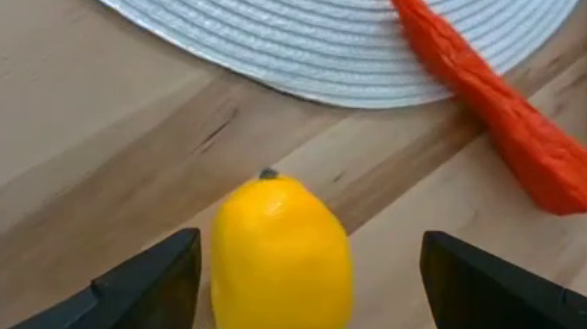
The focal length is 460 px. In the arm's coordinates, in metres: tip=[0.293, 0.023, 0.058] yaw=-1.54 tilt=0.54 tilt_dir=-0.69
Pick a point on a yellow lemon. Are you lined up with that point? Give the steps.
Yellow lemon: pixel (279, 273)
Going straight down, the gripper lands at: (280, 242)
Gap right in the image ~ 0.000 m
Gap up in the image ~ -0.010 m
Image right, in the arm's axes = (cos(yaw), sin(yaw)) = (cos(-1.54), sin(-1.54)) = (0.031, -1.000)
Image up, in the arm's axes = (-sin(yaw), cos(yaw)) = (1.000, 0.031)
Move = gap right * image right + gap up * image up = 0.000 * (0.031, -1.000) + (-0.010) * (1.000, 0.031) = (-0.010, 0.000) m
New position = tip + move = (0.293, 0.023) + (-0.010, 0.000) = (0.283, 0.023) m
Distance to move = sqrt((-0.010)**2 + 0.000**2) = 0.010 m
Lined up (within 0.02 m)? 0.010 < 0.02, so yes
